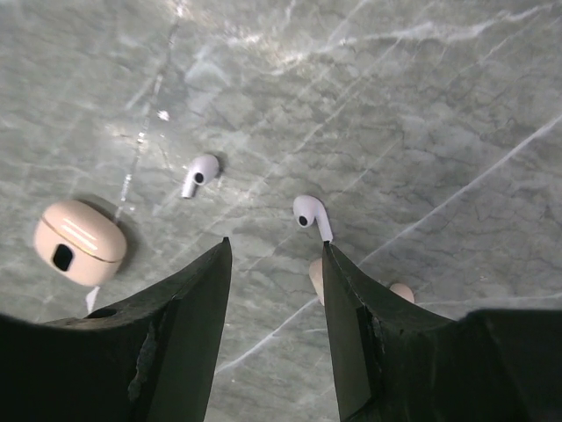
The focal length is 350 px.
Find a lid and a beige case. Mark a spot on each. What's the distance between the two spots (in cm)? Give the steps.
Lid: at (75, 220), depth ≈ 19.9 cm
Beige case: at (79, 242), depth ≈ 19.9 cm
Difference in the image plane ≈ 1.3 cm
Depth difference = 19.9 − 19.9 = 0.0 cm
Straight-line distance = √(difference in the image plane² + depth difference²) = √(1.3² + 0.0²) = 1.3 cm
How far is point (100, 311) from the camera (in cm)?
7.8
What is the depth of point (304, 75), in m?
0.178
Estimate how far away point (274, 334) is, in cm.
22.2
